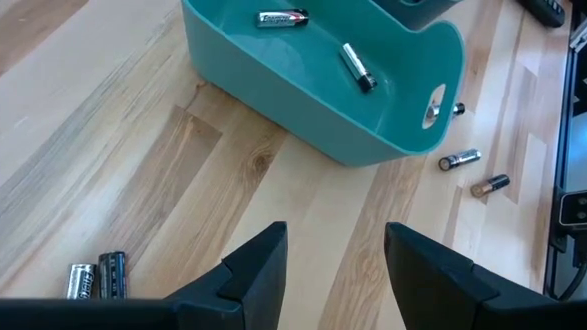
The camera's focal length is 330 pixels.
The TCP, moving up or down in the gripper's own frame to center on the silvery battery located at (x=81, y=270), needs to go 5.9 centimetres down.
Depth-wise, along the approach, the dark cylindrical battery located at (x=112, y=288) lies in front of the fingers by 6.7 centimetres.
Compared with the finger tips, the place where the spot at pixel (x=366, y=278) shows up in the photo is lower.
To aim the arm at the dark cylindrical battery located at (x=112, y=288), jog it 13.0 centimetres left and 7.2 centimetres down.
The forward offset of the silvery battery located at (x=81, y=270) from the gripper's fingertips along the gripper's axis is 6.7 centimetres.
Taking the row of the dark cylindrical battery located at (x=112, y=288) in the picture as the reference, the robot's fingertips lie above it.
